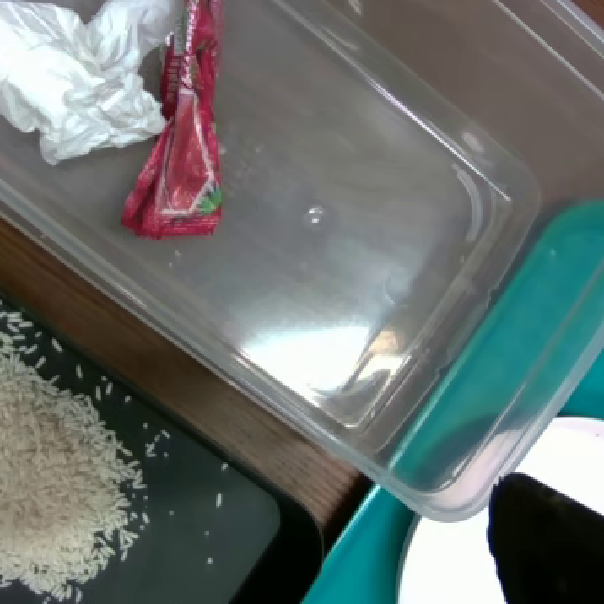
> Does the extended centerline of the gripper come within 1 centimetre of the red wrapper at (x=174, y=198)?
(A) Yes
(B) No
B
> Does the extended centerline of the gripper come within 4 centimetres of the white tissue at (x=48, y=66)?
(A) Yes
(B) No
B
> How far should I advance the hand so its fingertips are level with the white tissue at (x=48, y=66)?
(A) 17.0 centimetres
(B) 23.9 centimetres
A
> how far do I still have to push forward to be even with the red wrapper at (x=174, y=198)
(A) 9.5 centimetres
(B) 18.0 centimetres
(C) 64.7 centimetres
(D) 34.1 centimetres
B
